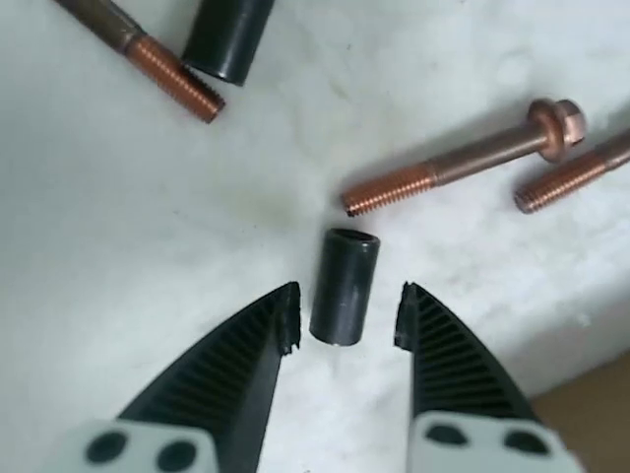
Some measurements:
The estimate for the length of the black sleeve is 0.039 meters.
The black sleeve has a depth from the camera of 0.139 meters.
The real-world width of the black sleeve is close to 0.018 meters.
